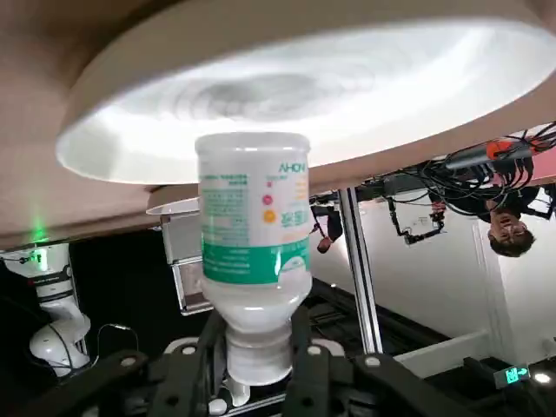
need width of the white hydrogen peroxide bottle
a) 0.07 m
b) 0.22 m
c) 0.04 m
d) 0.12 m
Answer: c
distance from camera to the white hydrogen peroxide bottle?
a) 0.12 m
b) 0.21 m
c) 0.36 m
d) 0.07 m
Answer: a
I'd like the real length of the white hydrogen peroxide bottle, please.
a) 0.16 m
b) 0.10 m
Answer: b
